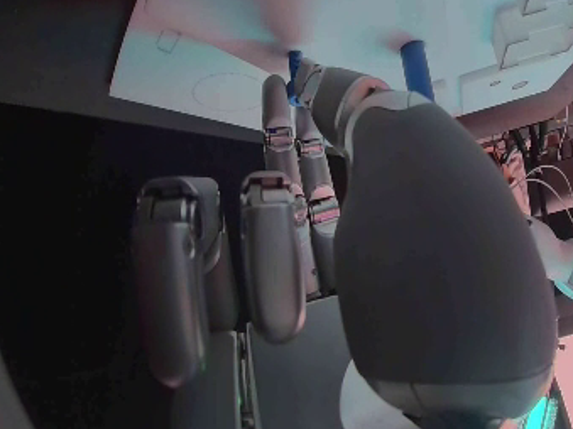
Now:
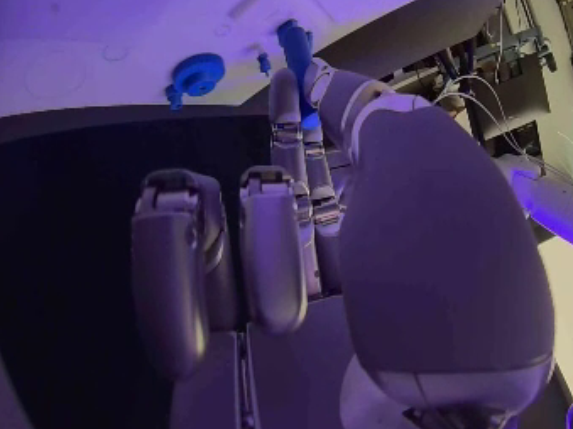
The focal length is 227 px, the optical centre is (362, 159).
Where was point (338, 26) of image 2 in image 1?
[460, 111]
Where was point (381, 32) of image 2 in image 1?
[482, 116]
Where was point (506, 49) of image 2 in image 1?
[570, 126]
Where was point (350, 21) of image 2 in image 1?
[469, 109]
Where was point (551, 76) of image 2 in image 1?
out of view
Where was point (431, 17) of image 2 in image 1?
[523, 107]
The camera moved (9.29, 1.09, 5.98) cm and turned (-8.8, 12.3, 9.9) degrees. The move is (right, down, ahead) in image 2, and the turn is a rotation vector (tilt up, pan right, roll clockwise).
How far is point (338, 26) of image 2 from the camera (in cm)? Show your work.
Same point in image 1: (460, 111)
Lens distortion: too large to triangulate
Estimated depth ≈ 27.7 cm
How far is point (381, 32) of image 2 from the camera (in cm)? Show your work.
Same point in image 1: (482, 116)
Lens distortion: too large to triangulate
Estimated depth ≈ 36.9 cm
